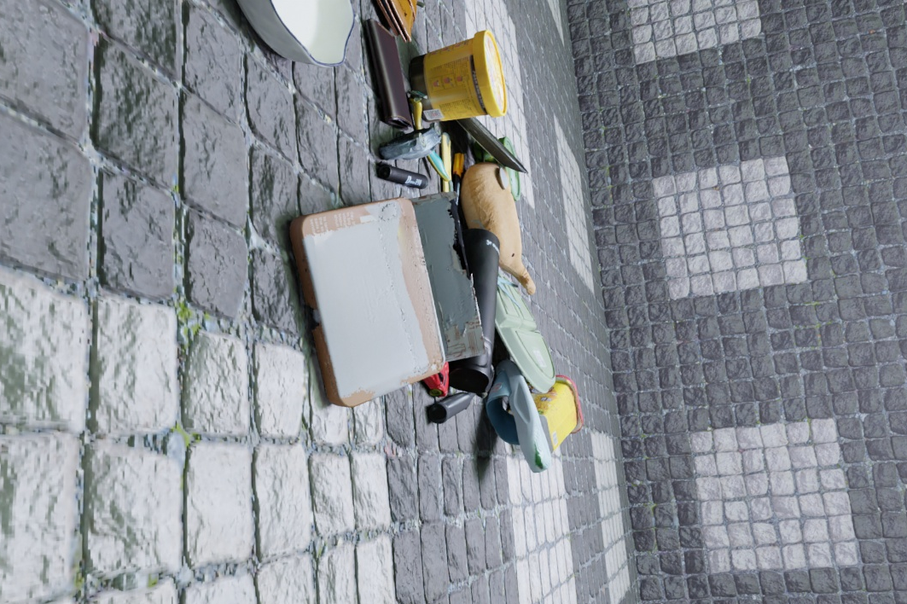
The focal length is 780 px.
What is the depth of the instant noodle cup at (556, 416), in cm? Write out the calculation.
Edges: (557, 375), (578, 432)
Real size parallel to the image plane ~ 10.5 cm
Size in the image = sqrt((578 - 557)**2 + (432 - 375)**2) = 61 px
Distance from the camera = focal length * real size / size in the image = 780 * 10.5 / 61 = 134.3 cm
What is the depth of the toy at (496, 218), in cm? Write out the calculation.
Edges: (496, 164), (528, 294)
Real size parallel to the image plane ~ 21.4 cm
Size in the image = sqrt((528 - 496)**2 + (294 - 164)**2) = 134 px
Distance from the camera = focal length * real size / size in the image = 780 * 21.4 / 134 = 124.6 cm
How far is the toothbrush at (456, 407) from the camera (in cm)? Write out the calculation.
Edges: (428, 421), (474, 393)
Real size parallel to the image plane ~ 7.2 cm
Size in the image = sqrt((474 - 428)**2 + (421 - 393)**2) = 54 px
Distance from the camera = focal length * real size / size in the image = 780 * 7.2 / 54 = 104.0 cm
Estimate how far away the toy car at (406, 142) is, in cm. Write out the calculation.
Edges: (379, 156), (441, 133)
Real size parallel to the image plane ~ 8.1 cm
Size in the image = sqrt((441 - 379)**2 + (156 - 133)**2) = 66 px
Distance from the camera = focal length * real size / size in the image = 780 * 8.1 / 66 = 95.7 cm
